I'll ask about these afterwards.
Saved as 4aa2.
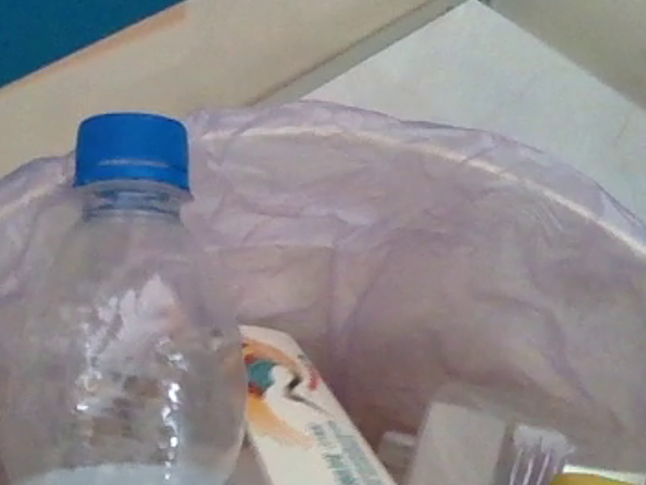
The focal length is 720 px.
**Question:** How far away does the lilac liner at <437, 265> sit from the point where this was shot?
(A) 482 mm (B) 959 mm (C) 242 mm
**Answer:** (C) 242 mm

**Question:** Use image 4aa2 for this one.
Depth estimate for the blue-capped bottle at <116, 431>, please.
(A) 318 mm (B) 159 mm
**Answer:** (B) 159 mm

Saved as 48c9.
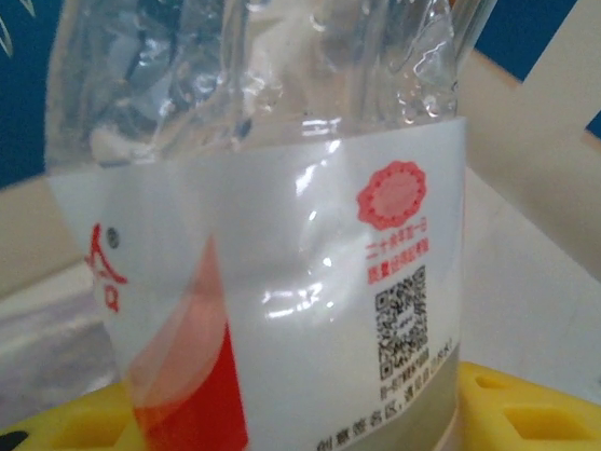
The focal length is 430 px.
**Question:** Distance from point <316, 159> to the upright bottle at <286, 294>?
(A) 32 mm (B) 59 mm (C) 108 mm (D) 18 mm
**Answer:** (D) 18 mm

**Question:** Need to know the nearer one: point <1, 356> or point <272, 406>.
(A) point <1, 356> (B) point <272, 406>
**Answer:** (B) point <272, 406>

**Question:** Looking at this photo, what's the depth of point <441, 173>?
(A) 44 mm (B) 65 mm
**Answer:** (B) 65 mm

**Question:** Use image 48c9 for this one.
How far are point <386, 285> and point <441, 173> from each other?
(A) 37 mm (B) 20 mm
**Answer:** (B) 20 mm

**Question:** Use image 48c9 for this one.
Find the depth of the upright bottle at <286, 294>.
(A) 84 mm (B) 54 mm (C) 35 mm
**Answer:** (B) 54 mm

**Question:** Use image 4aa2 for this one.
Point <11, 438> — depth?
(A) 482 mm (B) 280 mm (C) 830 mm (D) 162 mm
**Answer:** (D) 162 mm

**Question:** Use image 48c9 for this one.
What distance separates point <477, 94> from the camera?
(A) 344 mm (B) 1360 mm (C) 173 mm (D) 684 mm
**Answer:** (D) 684 mm

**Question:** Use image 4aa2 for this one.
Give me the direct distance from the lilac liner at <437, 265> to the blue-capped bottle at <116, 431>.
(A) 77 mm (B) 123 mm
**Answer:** (B) 123 mm

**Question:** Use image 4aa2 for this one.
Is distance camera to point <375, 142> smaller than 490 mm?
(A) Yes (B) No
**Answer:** (A) Yes

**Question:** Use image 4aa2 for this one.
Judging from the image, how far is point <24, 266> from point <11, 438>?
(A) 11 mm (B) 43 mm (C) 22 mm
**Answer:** (B) 43 mm

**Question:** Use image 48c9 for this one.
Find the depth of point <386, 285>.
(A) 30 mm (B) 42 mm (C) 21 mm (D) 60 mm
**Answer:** (D) 60 mm

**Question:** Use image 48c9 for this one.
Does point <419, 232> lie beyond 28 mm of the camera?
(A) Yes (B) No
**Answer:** (A) Yes

